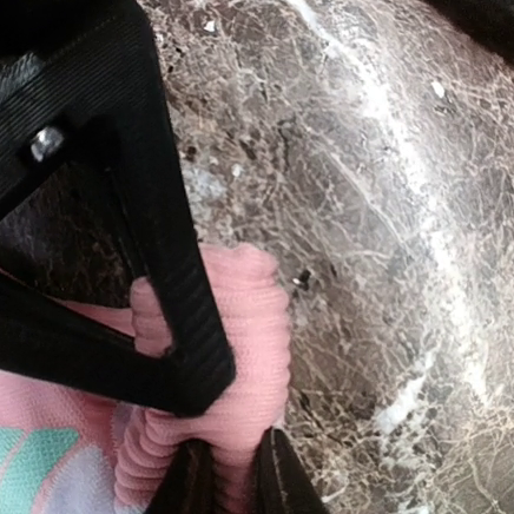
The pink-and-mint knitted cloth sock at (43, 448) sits 2.3 inches from the gripper's fingertips.
